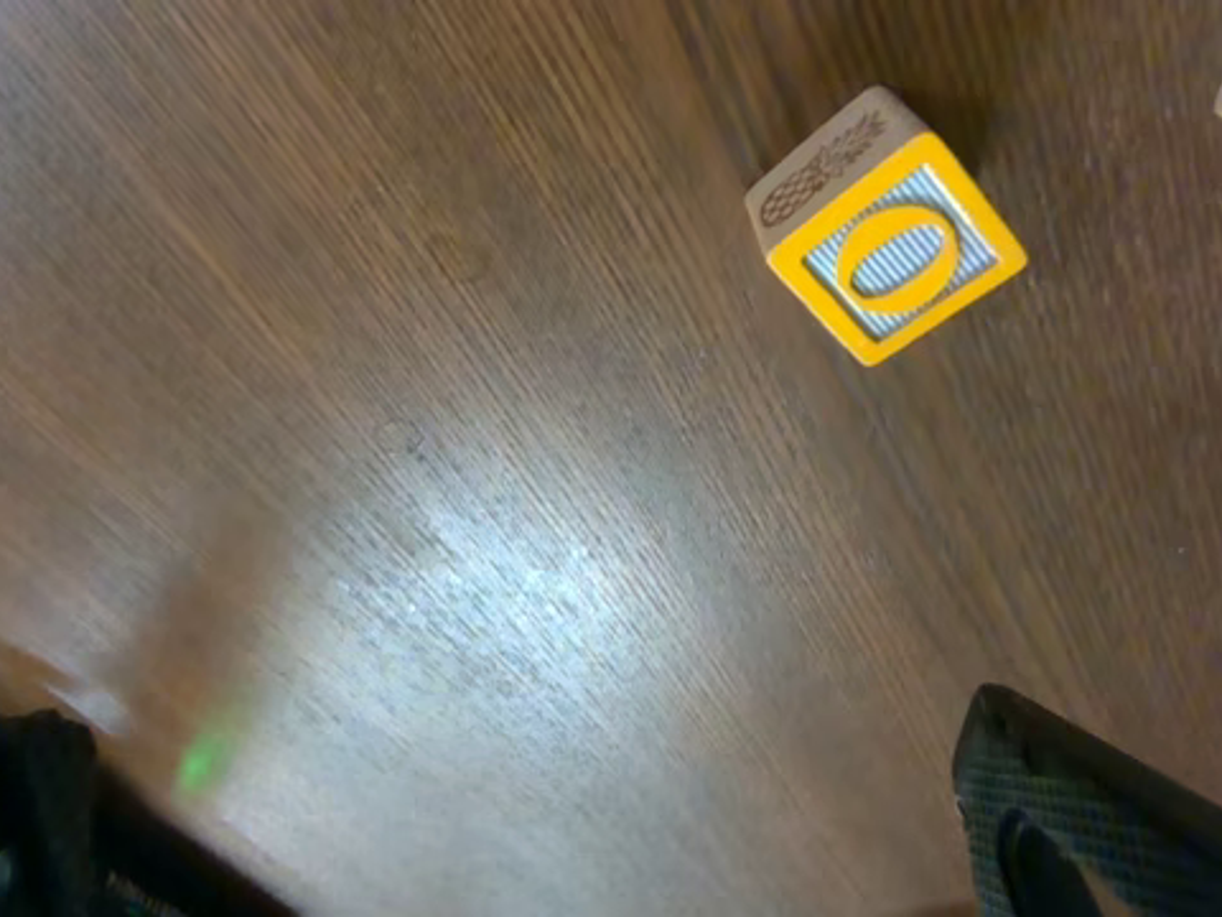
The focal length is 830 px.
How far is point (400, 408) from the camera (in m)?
0.201
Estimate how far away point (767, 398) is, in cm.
18.7
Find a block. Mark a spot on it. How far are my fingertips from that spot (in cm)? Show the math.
Where the fingertips would meet: pixel (488, 753), depth ≈ 9.5 cm
Block: pixel (884, 238), depth ≈ 13.2 cm
Ahead = object depth - fingertip depth = 13.2 - 9.5 = 3.7 cm
Right of the fingertips ≈ 6.3 cm
Down from the fingertips ≈ -6.9 cm
Straight-line distance = sqrt(ahead^2 + right^2 + down^2) = sqrt(3.7^2 + 6.3^2 + (-6.9)^2) = 10.0 cm
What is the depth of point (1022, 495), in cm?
19.3
